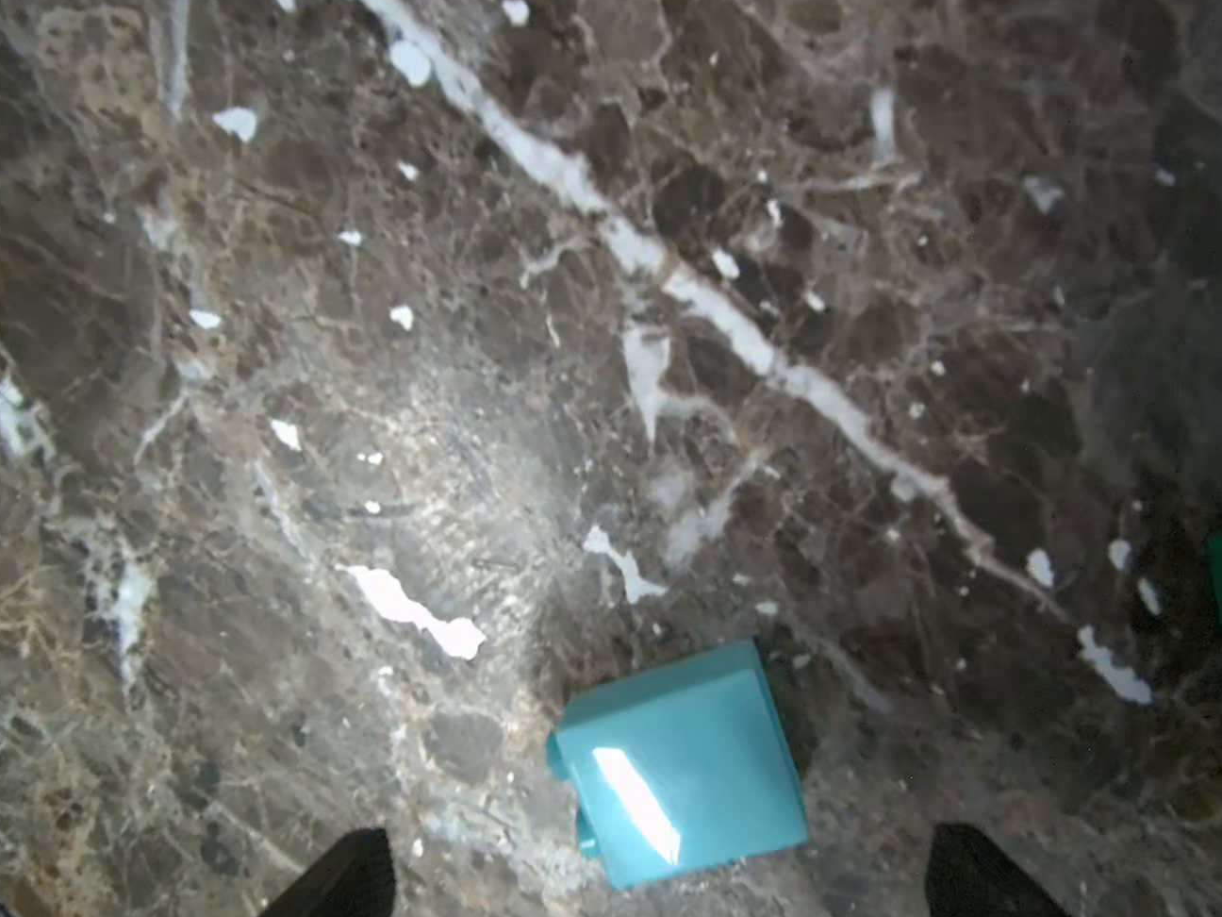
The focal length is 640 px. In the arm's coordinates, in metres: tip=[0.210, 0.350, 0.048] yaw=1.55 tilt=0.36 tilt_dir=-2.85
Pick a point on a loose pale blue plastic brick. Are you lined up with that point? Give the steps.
Loose pale blue plastic brick: at (679, 761)
Going straight down, the gripper lands at: (662, 789)
Offset right in the image ≈ 0.003 m
Offset up in the image ≈ 0.005 m
Image right, in the arm's axes = (cos(yaw), sin(yaw)) = (cos(1.55), sin(1.55)) = (0.021, 1.000)
Image up, in the arm's axes = (-sin(yaw), cos(yaw)) = (-1.000, 0.021)
Move = offset right * image right + offset up * image up = 0.003 * (0.021, 1.000) + 0.005 * (-1.000, 0.021) = (-0.005, 0.003) m
New position = tip + move = (0.210, 0.350) + (-0.005, 0.003) = (0.205, 0.353) m
Length of the move = sqrt((-0.005)^2 + 0.003^2) = 0.006 m
Lined up (within 0.02 m)? 0.006 < 0.02, so yes
